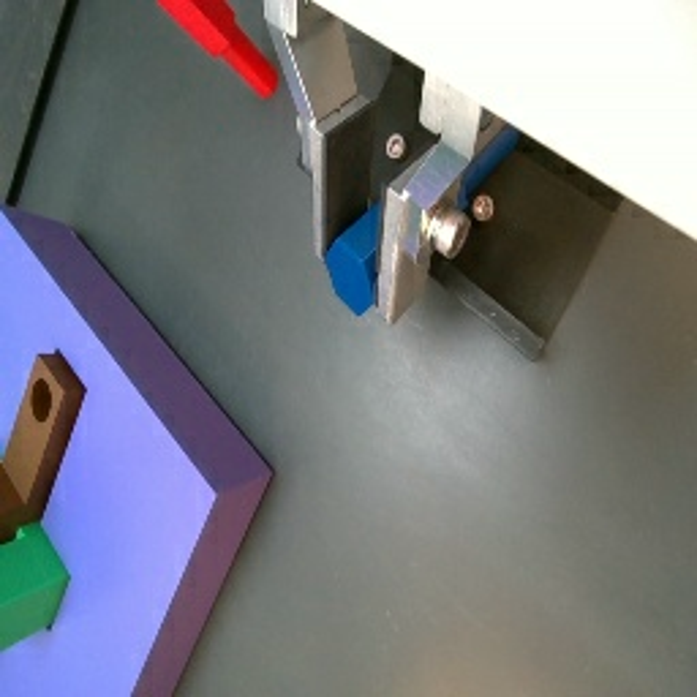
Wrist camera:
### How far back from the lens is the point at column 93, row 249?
32.2cm

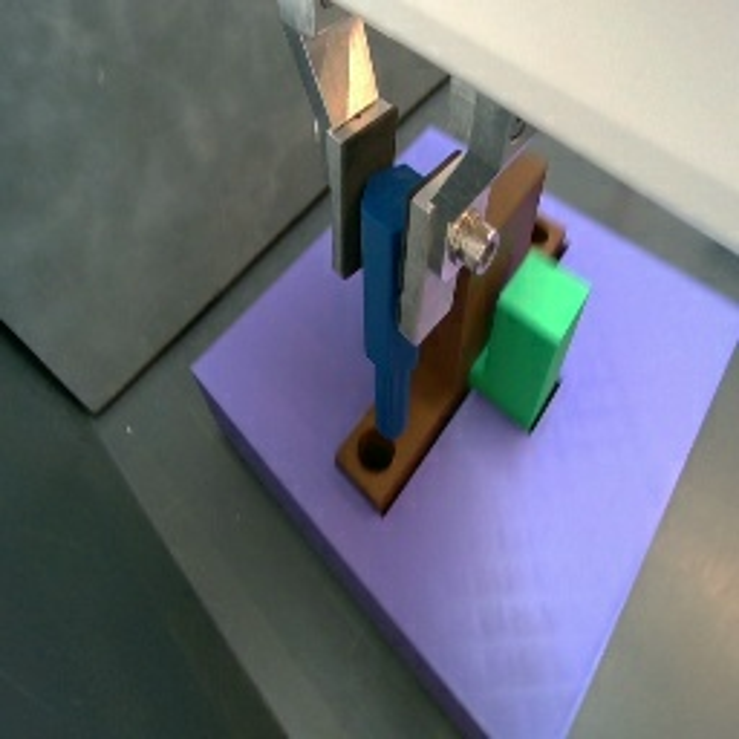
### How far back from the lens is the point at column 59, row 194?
30.4cm

